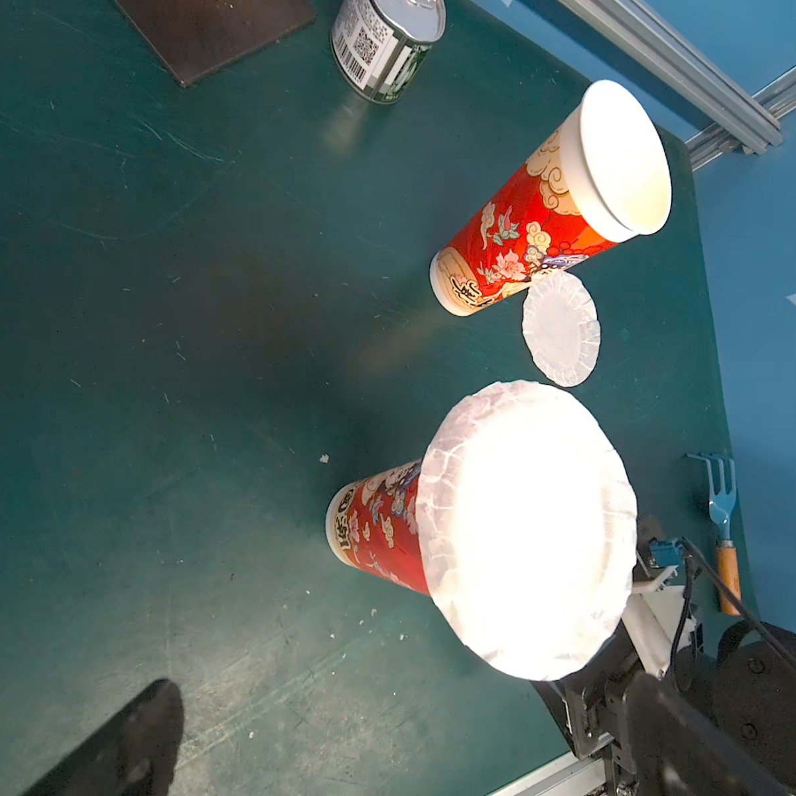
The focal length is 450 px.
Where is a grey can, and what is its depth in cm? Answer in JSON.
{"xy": [387, 34], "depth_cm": 33.8}
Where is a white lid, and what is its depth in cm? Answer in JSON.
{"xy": [525, 493], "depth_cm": 18.0}
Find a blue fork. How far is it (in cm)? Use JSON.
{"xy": [724, 487], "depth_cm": 59.0}
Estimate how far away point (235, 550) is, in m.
0.287
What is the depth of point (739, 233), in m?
0.680
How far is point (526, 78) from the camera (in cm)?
50.1
